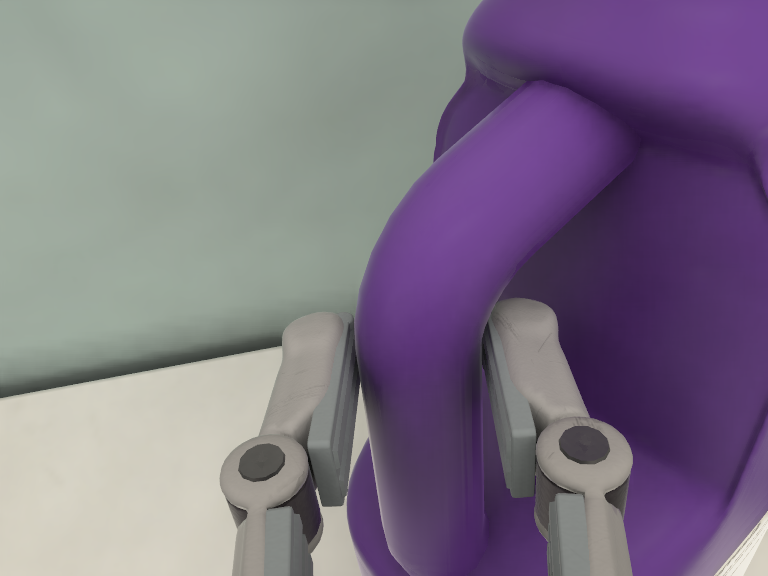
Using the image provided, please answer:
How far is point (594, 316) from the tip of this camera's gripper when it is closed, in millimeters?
46

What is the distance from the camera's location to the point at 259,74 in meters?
0.320

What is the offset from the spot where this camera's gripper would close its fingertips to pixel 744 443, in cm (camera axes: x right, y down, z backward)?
(6.5, 1.5, -1.2)

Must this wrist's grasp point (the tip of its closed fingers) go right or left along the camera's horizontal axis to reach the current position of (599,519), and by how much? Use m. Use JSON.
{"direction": "right", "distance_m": 0.020}

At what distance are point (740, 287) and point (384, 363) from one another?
6.2 cm

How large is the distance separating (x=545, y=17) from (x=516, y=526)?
4.41 inches

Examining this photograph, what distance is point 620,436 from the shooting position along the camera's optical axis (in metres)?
0.092

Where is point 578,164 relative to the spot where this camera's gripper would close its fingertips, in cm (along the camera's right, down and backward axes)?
(2.5, -3.6, 1.3)

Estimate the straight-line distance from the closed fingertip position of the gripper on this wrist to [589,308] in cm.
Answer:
4.6

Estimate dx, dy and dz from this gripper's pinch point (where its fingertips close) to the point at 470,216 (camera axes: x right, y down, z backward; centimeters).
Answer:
(0.7, -2.7, 1.8)

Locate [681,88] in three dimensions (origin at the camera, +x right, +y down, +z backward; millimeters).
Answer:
(44, -29, -96)

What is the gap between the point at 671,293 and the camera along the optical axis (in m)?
0.123

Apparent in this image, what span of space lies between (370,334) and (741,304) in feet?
0.212

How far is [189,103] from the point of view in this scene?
327mm

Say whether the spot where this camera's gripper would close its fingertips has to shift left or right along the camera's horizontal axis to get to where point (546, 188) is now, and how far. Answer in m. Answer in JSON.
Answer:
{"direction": "right", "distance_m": 0.019}

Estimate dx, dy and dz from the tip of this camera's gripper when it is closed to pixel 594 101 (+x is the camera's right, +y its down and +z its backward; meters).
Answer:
(0.028, -0.046, 0.012)

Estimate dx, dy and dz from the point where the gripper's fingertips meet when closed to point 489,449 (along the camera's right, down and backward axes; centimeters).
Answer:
(2.1, 2.6, -5.0)

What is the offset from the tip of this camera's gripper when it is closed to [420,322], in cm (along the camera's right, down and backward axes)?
(-0.1, -1.0, 1.6)

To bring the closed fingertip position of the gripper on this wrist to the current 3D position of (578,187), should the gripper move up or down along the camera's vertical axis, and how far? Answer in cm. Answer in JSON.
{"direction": "up", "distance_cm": 3.2}

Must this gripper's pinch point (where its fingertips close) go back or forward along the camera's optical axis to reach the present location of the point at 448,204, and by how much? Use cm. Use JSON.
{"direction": "back", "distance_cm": 1.7}
